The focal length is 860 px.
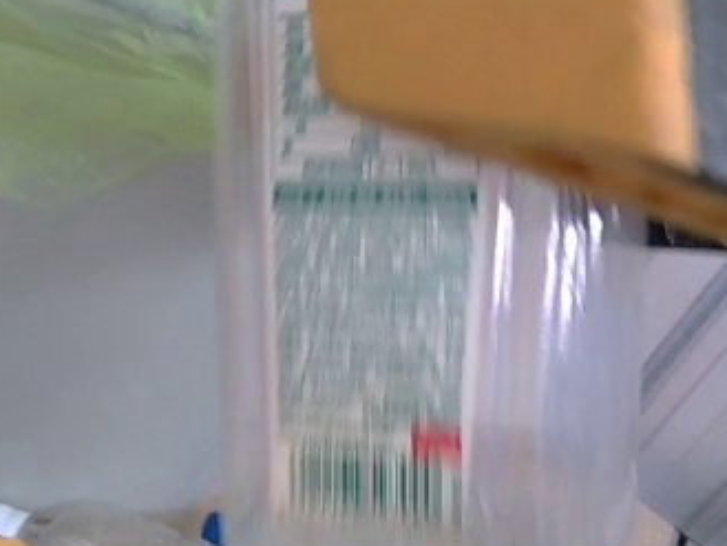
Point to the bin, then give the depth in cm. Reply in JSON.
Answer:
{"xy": [1, 281], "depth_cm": 33.9}

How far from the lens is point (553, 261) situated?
0.102 metres

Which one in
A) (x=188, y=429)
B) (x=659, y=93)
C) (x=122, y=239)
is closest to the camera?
(x=659, y=93)

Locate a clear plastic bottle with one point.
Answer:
[420,281]

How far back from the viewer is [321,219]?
10.8cm

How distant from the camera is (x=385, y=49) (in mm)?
89

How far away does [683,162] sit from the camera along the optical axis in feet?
0.253

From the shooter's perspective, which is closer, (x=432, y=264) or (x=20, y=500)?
(x=432, y=264)

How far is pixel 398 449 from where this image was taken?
10.6cm

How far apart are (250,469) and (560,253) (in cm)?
5.0

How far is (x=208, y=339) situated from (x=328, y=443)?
11.03 inches

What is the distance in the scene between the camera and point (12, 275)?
33.7 cm

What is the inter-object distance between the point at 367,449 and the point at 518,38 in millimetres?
53

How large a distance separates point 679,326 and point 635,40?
2.213 ft

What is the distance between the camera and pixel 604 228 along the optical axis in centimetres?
10.5

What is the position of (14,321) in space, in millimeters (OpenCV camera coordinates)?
(-136, 19, 353)

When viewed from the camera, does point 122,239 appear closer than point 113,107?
No

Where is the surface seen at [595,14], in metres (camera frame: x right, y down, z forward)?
(0.021, -0.024, 0.077)

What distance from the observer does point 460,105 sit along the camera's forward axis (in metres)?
0.085
